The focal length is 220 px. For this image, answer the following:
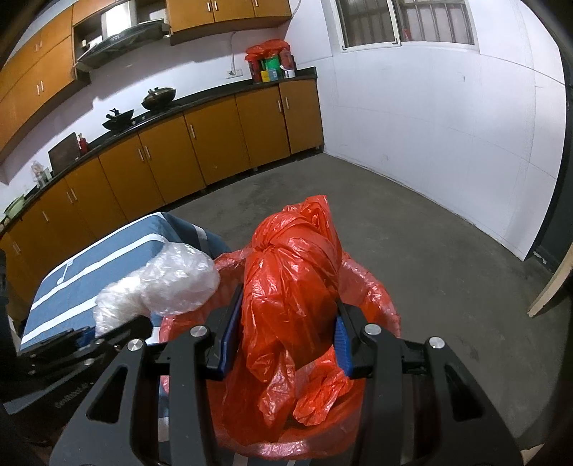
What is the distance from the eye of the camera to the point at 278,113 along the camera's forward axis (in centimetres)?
164.8

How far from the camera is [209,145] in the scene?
1.547m

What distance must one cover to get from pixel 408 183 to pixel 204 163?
1.519 m

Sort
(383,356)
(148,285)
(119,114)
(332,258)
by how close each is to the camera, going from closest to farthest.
(383,356)
(332,258)
(148,285)
(119,114)

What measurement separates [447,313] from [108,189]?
2194 mm

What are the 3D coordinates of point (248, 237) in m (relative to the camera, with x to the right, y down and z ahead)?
(-0.210, 0.022, 1.201)

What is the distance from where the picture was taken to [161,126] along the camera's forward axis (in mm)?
1294

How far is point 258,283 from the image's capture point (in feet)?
0.318

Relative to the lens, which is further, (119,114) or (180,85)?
(180,85)

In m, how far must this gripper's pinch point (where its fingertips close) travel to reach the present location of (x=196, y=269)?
0.075

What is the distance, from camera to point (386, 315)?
20.8 centimetres

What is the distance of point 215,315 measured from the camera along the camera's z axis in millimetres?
98

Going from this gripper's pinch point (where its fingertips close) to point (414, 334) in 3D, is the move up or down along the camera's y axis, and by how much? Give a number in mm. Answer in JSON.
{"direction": "down", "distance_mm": 311}

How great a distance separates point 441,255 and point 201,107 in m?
1.775

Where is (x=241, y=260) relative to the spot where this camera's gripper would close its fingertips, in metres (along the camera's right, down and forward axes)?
(-0.067, 0.003, 0.189)

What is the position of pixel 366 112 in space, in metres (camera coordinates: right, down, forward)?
(0.571, -0.864, 1.340)

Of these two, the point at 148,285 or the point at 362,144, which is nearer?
the point at 148,285

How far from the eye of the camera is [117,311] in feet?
0.424

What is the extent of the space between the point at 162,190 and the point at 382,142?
168.9cm

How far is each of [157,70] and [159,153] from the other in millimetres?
960

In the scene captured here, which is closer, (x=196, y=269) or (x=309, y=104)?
(x=196, y=269)

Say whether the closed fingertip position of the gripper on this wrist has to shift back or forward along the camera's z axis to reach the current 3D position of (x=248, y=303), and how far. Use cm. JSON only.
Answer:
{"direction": "back", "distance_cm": 3.5}

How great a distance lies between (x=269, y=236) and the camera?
0.117 m

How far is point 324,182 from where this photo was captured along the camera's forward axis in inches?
61.27

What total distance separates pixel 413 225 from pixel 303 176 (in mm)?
935

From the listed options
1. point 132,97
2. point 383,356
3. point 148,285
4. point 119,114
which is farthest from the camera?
point 132,97

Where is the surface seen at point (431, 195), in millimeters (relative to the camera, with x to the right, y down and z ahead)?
(920, -237, 1168)
